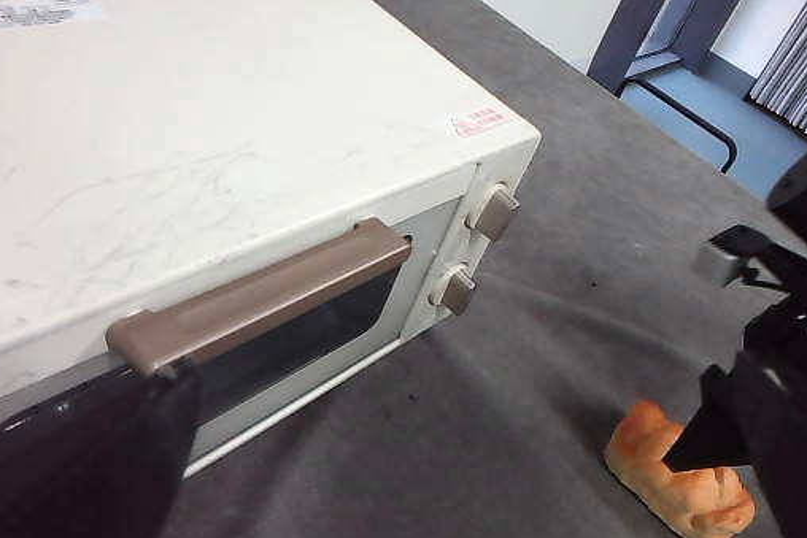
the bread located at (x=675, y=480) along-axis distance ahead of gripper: 0.29 m.
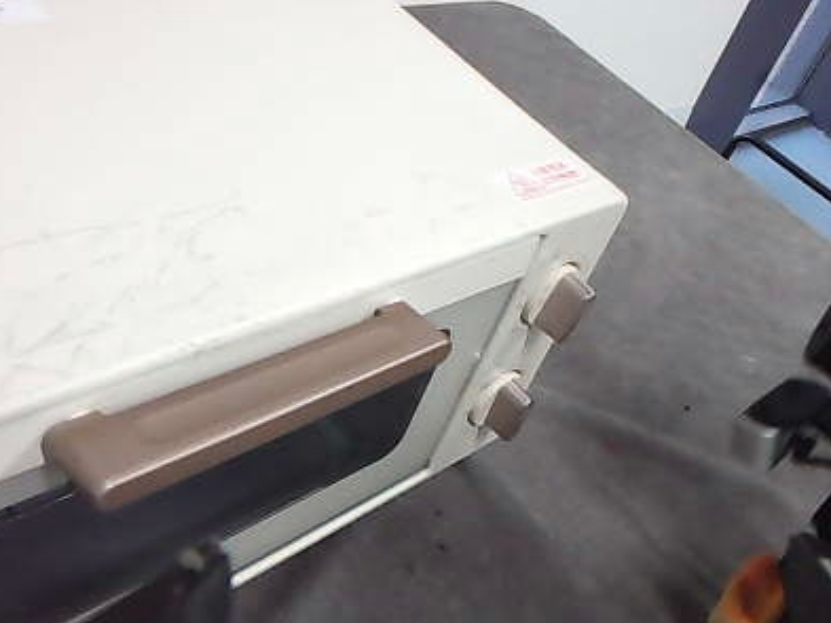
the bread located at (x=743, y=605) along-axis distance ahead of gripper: 0.32 m.
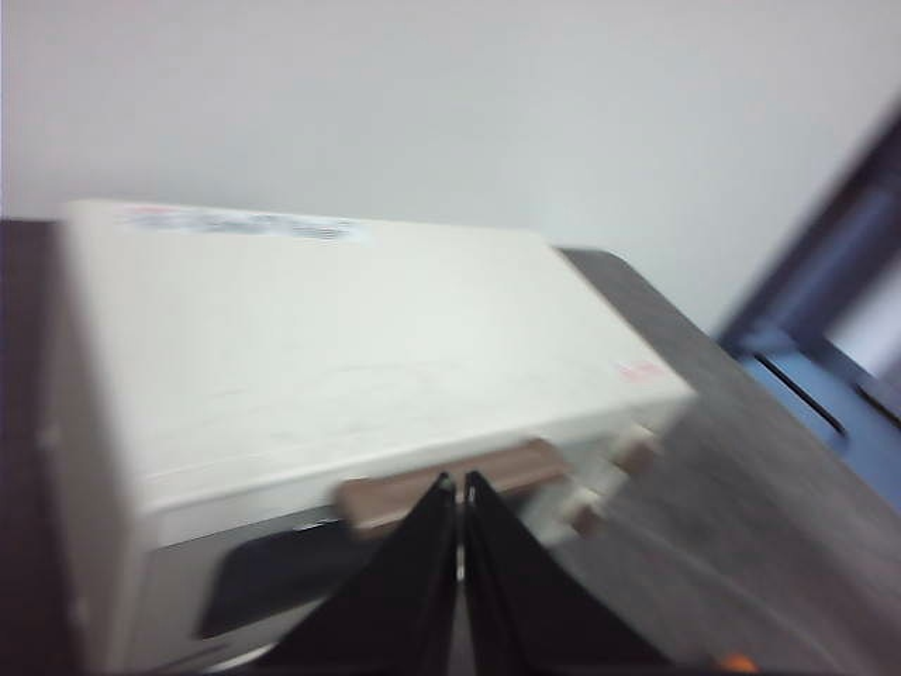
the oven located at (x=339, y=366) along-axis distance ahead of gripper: 0.19 m.
